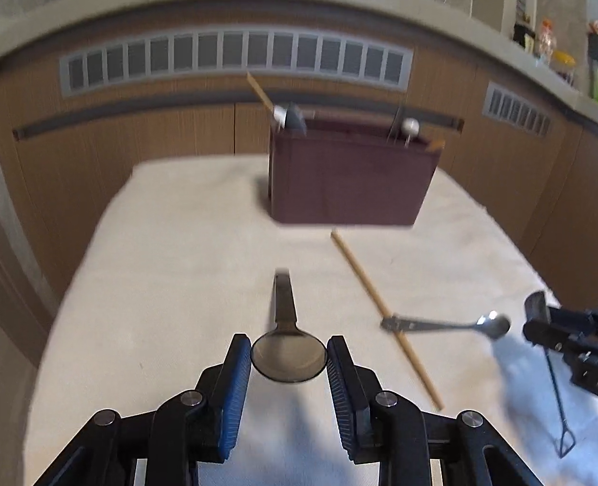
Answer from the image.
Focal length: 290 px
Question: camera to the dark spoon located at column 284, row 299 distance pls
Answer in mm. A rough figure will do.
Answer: 207 mm.

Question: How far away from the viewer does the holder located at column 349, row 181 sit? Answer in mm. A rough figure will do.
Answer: 292 mm.

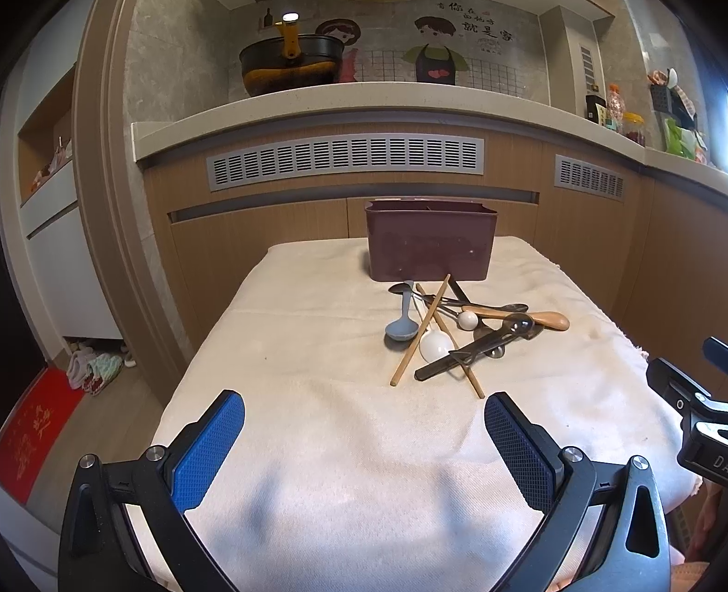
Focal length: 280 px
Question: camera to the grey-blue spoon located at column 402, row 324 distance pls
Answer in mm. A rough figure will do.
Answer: 302 mm.

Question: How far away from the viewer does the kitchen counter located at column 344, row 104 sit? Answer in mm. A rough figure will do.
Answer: 443 mm.

